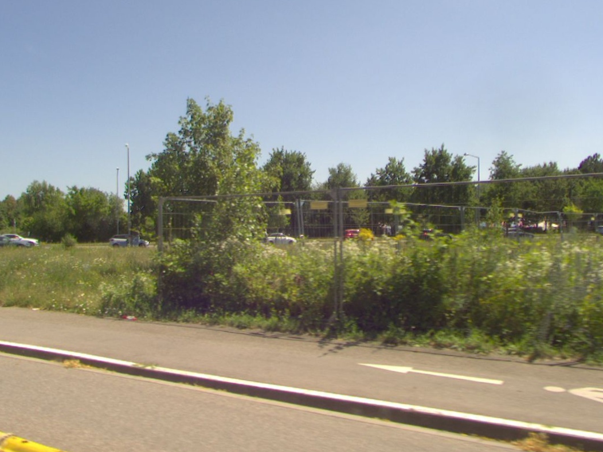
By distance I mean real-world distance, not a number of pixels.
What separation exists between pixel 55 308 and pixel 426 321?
673cm

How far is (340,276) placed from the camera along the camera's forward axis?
8043 millimetres

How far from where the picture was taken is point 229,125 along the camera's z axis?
1740 centimetres

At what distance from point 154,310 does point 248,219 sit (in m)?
2.18

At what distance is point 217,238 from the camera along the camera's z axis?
384 inches

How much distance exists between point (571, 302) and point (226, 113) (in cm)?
1209

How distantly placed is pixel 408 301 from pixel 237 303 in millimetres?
2910

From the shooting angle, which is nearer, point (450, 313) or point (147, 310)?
point (450, 313)

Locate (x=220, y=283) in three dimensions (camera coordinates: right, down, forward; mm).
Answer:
(-1388, 949, 9518)

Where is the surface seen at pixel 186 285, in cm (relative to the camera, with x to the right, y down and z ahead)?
(-204, 99, 978)

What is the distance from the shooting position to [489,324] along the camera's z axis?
7290 millimetres

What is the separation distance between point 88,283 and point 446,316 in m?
8.36

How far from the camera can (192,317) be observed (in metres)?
8.77

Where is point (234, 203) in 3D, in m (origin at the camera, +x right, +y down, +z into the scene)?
(-1.16, -0.38, 9.64)

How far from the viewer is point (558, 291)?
22.5 feet

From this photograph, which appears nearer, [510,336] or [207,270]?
[510,336]

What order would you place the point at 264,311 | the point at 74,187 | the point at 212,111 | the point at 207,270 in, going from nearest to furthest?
the point at 264,311 → the point at 207,270 → the point at 212,111 → the point at 74,187

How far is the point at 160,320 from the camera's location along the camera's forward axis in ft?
29.3

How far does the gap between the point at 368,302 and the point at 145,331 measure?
325cm

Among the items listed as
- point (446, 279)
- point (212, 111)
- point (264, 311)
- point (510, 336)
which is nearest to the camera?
point (510, 336)

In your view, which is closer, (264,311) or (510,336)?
(510,336)

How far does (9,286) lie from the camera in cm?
1128

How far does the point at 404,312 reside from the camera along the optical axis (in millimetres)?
7594
